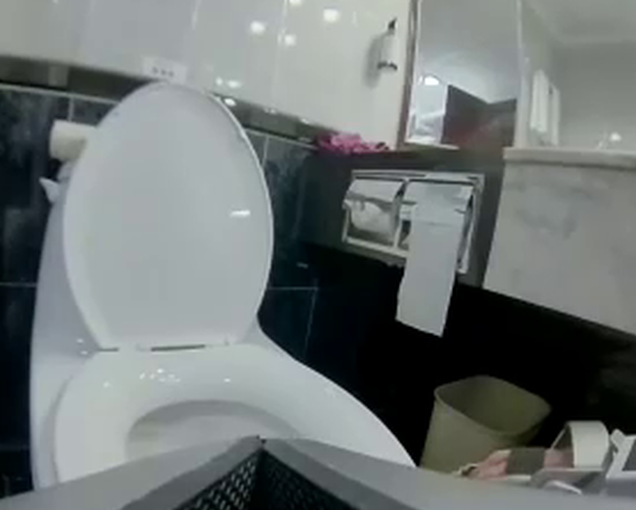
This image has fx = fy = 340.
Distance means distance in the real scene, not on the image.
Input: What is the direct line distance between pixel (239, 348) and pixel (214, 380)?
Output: 82 mm.
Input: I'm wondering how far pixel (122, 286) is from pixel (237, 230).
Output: 221 mm.
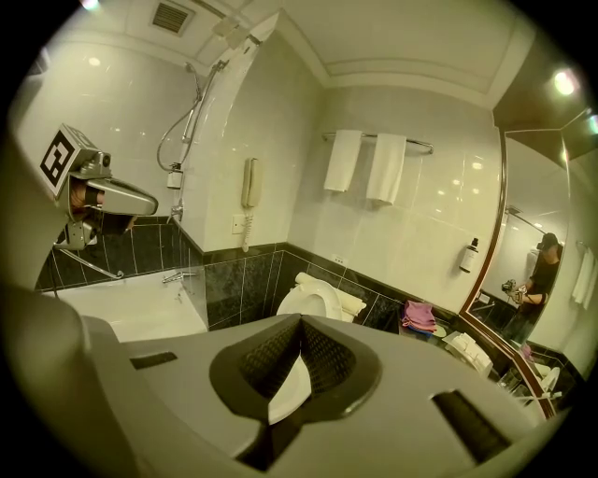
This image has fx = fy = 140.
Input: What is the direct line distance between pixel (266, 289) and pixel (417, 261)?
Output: 985 mm.
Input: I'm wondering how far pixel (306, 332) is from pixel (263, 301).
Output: 1058 mm.
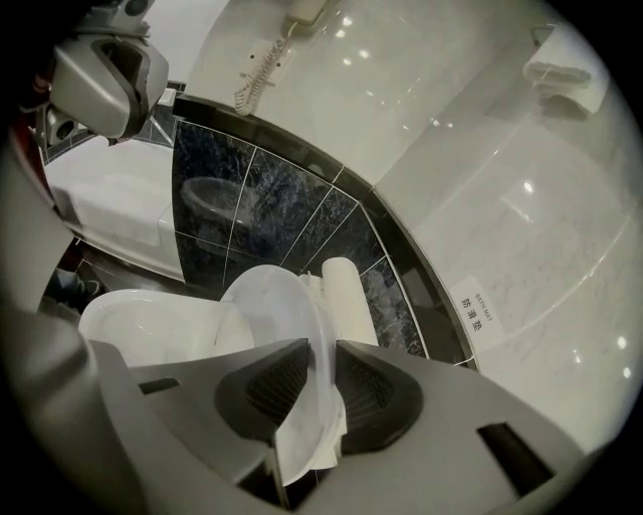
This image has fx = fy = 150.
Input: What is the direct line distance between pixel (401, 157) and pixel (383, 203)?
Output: 153 mm.
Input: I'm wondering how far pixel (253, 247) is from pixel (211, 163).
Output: 335 mm.
